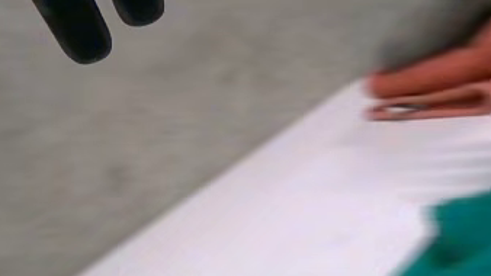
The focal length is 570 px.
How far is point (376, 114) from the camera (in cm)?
63.8
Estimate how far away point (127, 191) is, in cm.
67.5
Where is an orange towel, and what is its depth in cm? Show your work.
Location: (475, 79)
Endpoints: (449, 51), (479, 114)
Size in the image = √((479 − 449)² + (114 − 51)²) = 70 px
Physical size ≈ 6.6 cm
Distance from the camera = focal length × physical size / size in the image = 570 × 6.6 / 70 = 53.7 cm
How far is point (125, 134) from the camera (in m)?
0.678
